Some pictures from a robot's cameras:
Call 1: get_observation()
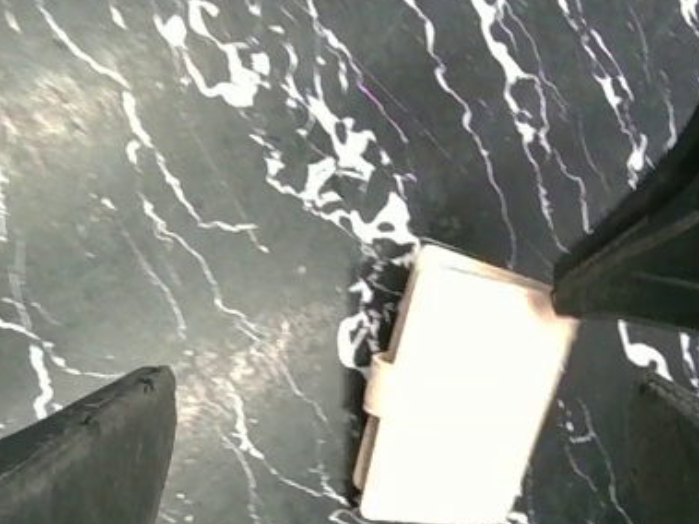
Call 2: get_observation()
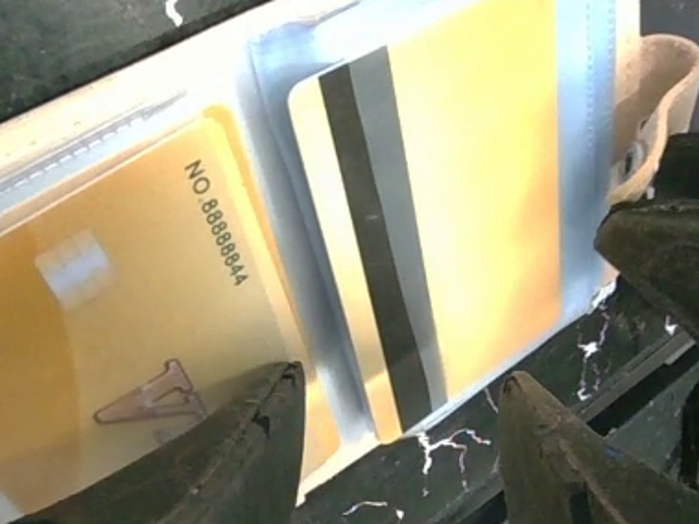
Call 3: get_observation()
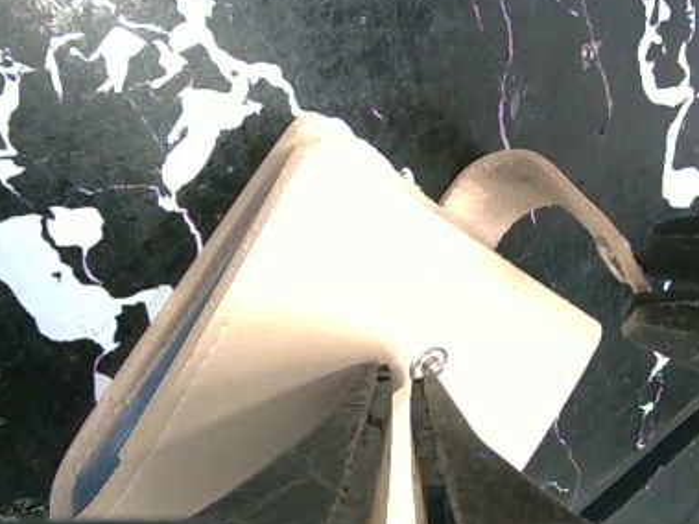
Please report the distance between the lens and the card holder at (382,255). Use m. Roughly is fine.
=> Roughly 0.13 meters.
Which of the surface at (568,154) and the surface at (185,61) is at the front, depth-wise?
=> The surface at (185,61).
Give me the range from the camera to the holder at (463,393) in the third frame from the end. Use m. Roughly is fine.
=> Roughly 0.32 meters.
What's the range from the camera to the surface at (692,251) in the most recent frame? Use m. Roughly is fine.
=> Roughly 0.13 meters.
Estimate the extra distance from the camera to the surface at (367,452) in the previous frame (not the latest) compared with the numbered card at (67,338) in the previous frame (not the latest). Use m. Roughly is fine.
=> Roughly 0.07 meters.
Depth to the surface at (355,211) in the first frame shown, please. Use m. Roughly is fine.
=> Roughly 0.33 meters.
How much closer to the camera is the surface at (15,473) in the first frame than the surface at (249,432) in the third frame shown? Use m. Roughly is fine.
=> 0.04 meters.
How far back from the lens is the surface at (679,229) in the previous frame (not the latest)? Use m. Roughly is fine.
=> Roughly 0.15 meters.
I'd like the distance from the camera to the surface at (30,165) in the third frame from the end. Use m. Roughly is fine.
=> Roughly 0.26 meters.
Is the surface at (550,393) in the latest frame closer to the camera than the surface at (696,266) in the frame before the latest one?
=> No.
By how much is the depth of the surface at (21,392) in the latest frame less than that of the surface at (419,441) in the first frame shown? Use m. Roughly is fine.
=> 0.19 meters.
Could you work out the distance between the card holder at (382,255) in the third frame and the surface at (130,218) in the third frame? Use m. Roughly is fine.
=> Roughly 0.04 meters.
